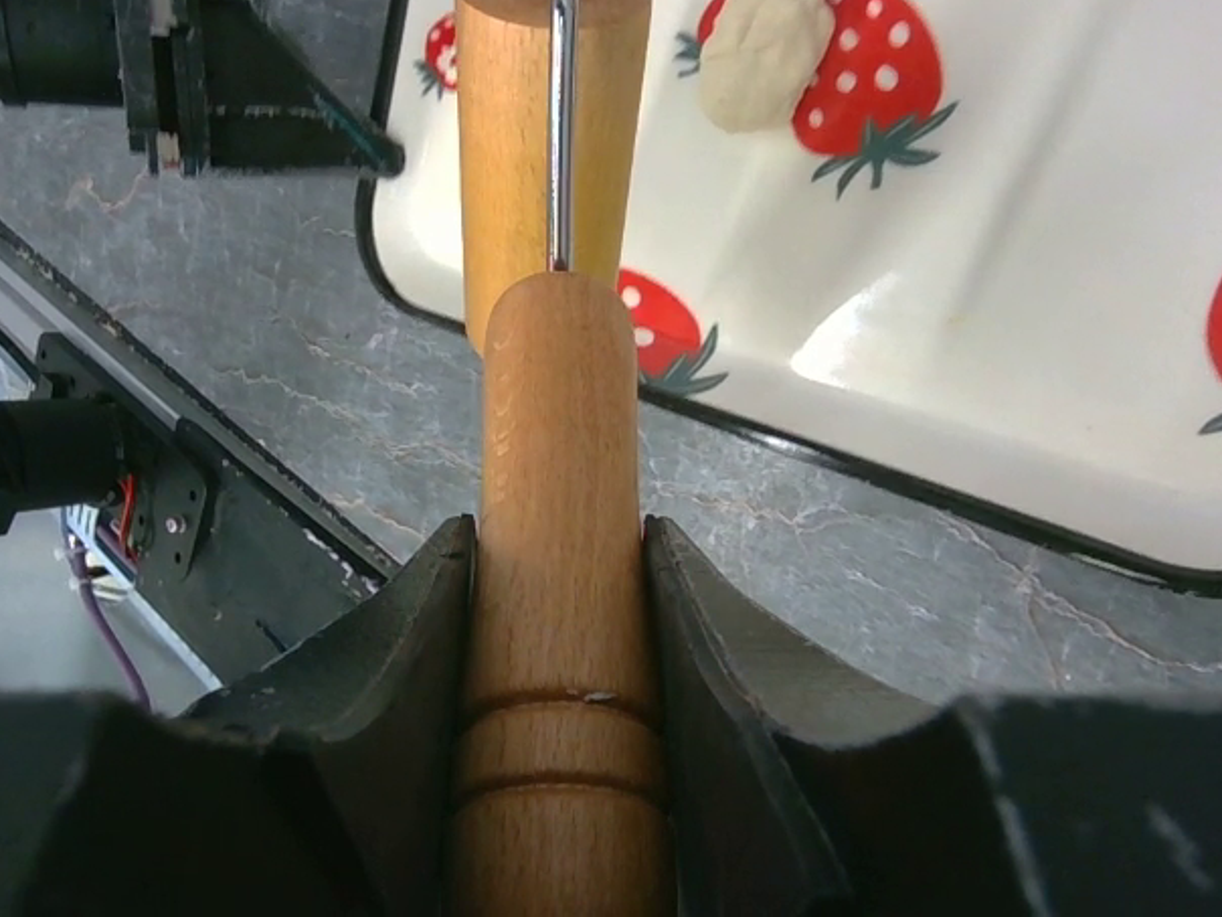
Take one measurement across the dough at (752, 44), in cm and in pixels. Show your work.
Physical size ≈ 3.7 cm
Opposite edges: (712, 25), (813, 73)
Apparent size = √((813 − 712)² + (73 − 25)²) = 112 px
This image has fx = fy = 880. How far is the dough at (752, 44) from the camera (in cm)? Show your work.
Distance from the camera = focal length × physical size ÷ apparent size = 880 × 3.7 ÷ 112 = 29.1 cm
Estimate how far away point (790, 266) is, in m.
0.281
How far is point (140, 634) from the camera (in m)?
0.527
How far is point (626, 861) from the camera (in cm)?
9.6
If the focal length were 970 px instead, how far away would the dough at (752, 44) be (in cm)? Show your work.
Distance from the camera = focal length × physical size ÷ apparent size = 970 × 3.7 ÷ 112 = 32.0 cm
